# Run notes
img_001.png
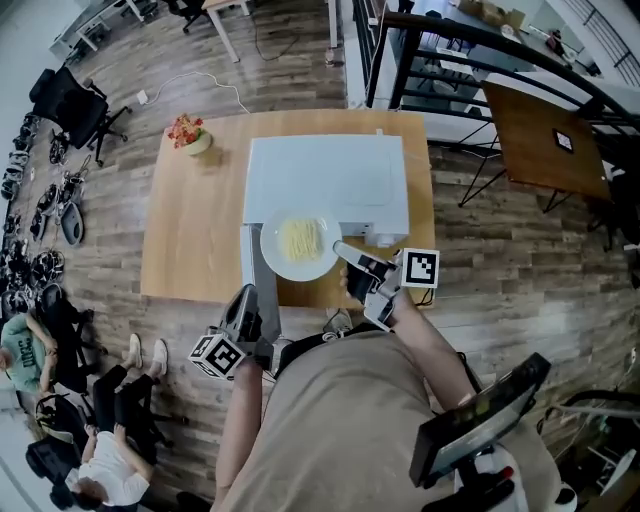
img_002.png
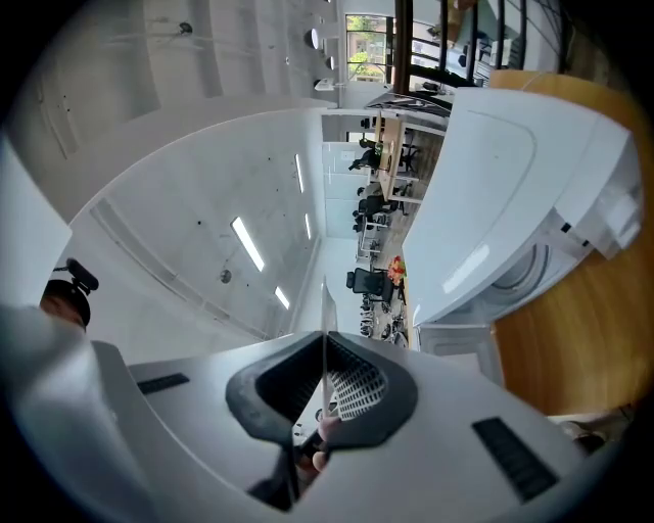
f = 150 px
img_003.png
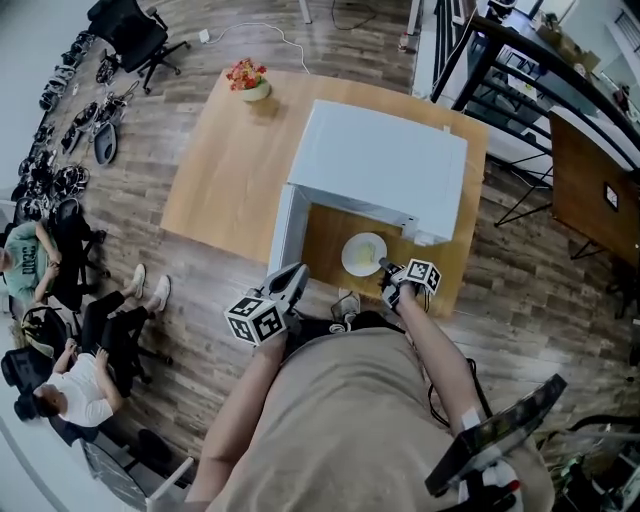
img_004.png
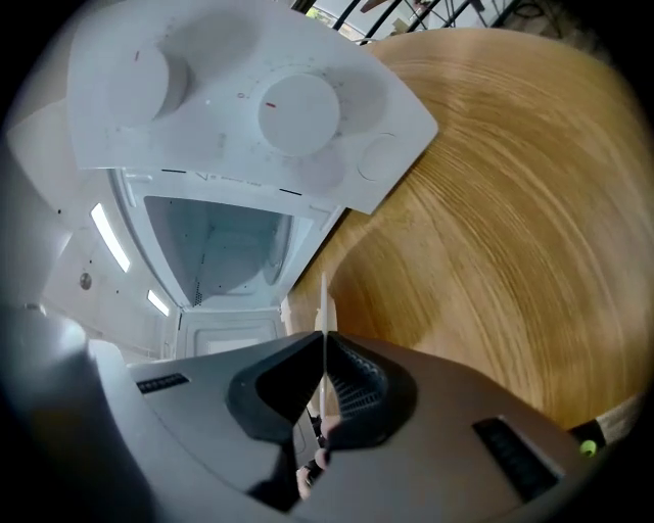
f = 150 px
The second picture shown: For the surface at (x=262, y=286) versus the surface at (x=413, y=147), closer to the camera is the surface at (x=413, y=147).
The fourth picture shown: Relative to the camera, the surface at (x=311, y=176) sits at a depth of 10 centimeters.
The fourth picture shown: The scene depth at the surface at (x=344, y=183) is 11 centimeters.
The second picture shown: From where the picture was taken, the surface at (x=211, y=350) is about 229 centimeters away.
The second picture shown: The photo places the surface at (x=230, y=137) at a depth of 217 centimeters.
